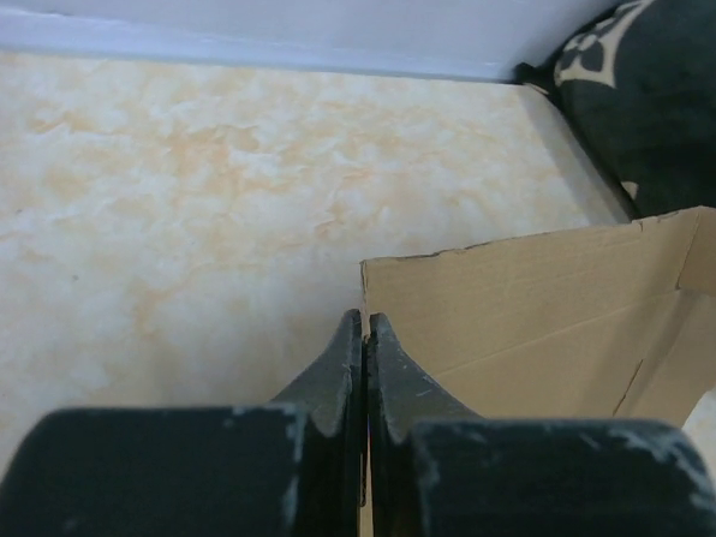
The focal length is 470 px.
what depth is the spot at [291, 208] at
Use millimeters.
393 millimeters
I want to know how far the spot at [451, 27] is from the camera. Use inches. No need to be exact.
20 inches
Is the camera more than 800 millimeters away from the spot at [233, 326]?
No
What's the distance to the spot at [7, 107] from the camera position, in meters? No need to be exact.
0.34 meters
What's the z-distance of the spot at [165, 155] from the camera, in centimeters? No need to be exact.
37 centimeters
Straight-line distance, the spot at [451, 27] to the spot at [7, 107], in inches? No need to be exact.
17 inches
